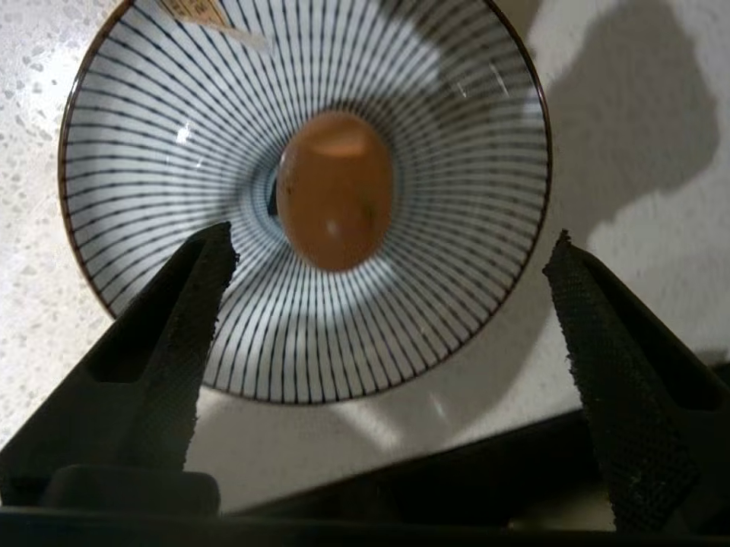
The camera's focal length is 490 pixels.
Estimate how far from the lens point column 500, row 84 is. Answer in millimetres. Leave out the unit. -> 202
Point column 439, row 197 from point column 411, row 394, distance in millimetres? Leave out the unit. -> 113
i need the depth for point column 439, row 197
Answer in millimetres. Leave out the unit. -> 221
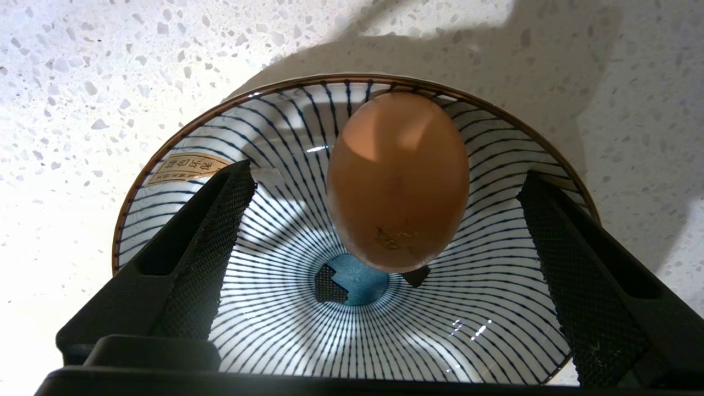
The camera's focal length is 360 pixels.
Estimate how far from the lens point column 21, row 174 is. Answer in millimetres. Leave out the unit. -> 146
Point column 616, row 42 from point column 539, row 309, distance in millimetres? Leave out the unit. -> 99
i need the depth for point column 539, row 309
Answer in millimetres. Leave out the unit. -> 135
